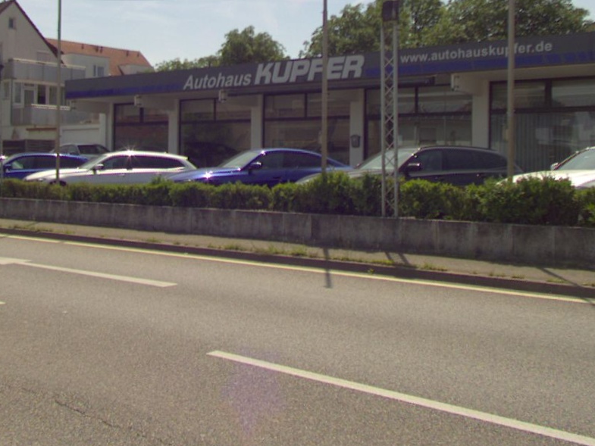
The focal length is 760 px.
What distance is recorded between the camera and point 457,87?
21052mm

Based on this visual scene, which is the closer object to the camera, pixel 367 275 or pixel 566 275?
pixel 566 275

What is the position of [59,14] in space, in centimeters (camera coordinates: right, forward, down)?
(-531, 1603, -451)

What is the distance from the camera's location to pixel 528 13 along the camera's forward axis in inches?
1849

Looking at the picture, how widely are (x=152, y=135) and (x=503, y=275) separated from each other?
26.6m

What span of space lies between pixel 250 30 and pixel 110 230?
44957 mm

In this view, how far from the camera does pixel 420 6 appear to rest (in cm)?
6658

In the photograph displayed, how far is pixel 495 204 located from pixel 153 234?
610cm

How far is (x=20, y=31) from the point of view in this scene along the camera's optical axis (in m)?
47.7

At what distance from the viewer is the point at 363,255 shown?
34.2 ft

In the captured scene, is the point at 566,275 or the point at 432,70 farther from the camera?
the point at 432,70

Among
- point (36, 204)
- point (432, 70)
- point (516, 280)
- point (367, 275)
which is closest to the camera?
point (516, 280)

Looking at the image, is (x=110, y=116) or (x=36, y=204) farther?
(x=110, y=116)

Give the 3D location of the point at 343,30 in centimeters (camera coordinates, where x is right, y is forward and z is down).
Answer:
(303, 5019, -1242)

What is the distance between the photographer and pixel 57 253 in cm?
1151

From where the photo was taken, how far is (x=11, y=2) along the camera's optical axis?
1850 inches

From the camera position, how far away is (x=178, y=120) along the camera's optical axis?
1145 inches

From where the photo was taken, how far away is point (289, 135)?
132 feet

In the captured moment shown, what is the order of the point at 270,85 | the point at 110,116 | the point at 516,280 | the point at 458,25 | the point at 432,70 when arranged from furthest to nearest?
the point at 458,25
the point at 110,116
the point at 270,85
the point at 432,70
the point at 516,280

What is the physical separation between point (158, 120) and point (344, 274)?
2461 centimetres

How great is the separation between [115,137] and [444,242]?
76.3 feet

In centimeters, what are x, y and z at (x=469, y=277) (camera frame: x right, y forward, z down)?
(186, 880, 56)

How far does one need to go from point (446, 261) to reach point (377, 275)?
1.04 meters
